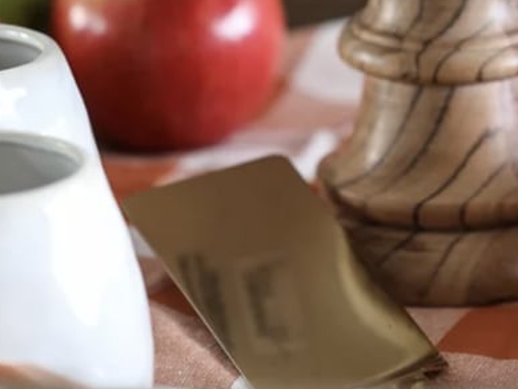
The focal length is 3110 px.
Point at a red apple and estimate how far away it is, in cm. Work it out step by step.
Position in the image: (167, 48)
Endpoints: (52, 20), (276, 75)
Size in the image = sqrt((276 - 52)^2 + (75 - 20)^2) = 231 px
Real size: about 9.3 cm
Distance from the camera = focal length * real size / size in the image = 3110 * 9.3 / 231 = 125.2 cm
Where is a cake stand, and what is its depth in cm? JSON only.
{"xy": [448, 15], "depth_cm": 112.0}
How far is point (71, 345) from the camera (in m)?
0.92
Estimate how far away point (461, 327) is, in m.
1.09
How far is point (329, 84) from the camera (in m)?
1.33
